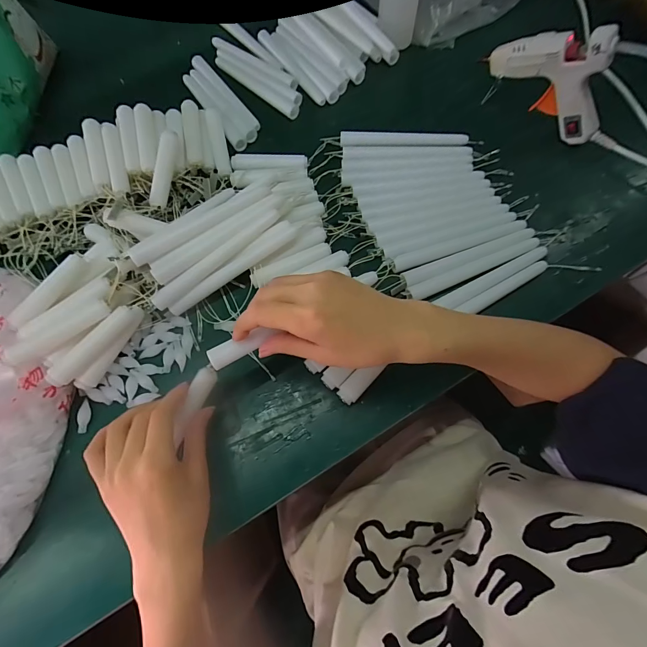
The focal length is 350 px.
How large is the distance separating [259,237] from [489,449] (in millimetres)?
432

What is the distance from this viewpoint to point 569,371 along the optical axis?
0.900ft

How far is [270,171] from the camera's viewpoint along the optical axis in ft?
1.291

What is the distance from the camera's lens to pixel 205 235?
0.352 meters

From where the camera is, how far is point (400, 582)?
0.278 m

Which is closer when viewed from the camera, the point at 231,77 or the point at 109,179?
the point at 109,179

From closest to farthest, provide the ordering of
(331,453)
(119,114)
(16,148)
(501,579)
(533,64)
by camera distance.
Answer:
(501,579) → (331,453) → (533,64) → (119,114) → (16,148)

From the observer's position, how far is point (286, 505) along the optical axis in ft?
1.859

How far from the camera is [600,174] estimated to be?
38.0 cm

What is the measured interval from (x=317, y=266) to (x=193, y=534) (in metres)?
0.257

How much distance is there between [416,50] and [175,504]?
58.6 cm

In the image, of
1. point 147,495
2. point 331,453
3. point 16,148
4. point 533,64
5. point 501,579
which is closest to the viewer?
point 501,579

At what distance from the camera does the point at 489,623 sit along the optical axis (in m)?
0.186

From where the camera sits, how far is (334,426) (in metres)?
0.327

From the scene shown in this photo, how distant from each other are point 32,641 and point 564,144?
69.4cm

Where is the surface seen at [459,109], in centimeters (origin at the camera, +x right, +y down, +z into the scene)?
(17.0, -26.8, 44.2)

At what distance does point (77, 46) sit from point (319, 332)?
585 millimetres

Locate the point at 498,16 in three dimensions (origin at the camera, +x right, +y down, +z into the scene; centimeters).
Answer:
(23.4, -41.1, 47.2)

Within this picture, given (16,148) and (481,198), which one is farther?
(16,148)

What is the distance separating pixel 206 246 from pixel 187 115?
0.192 metres

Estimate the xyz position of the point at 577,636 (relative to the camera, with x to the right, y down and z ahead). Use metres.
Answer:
(0.113, 0.140, 0.157)

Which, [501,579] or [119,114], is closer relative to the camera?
[501,579]

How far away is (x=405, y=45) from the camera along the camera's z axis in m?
0.460
